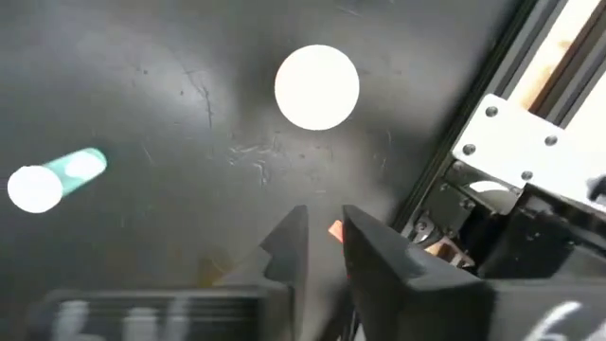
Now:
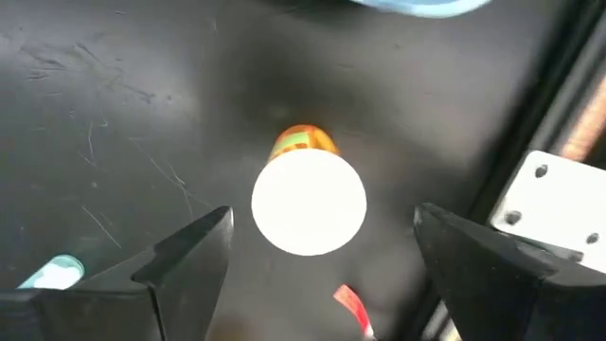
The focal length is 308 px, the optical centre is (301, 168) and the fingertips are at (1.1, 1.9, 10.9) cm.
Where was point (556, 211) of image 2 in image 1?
[500, 147]
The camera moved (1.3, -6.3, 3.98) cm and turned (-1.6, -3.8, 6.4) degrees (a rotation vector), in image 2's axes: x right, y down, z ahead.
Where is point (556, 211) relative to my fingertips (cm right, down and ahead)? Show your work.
Same point in image 1: (500, 147)
Lens distortion: small
With the camera's turn undone = (500, 147) rotated by (1.6, 3.8, -6.4) degrees = (527, 113)
Parallax in y = 113 − 211 = -98 px
Pixels from centre = 113 − 168 = -55 px
Depth = (focal length × move down − pixels from centre × move ahead) / parallax = (308 × (-6.3) − (-55) × 3.98) / (-98) = (-1940.4 − (-218.9)) / (-98) = -1721.5 / (-98) = 17.6 cm
Right of the camera ≈ 14.8 cm
Down from the camera ≈ 2.5 cm
Offset = (right, down, depth) − fingertips = (14.8, 2.5, 17.6) − (1.1, 1.9, 10.9) = (13.7, 0.6, 6.7) cm
Between the fingers? no
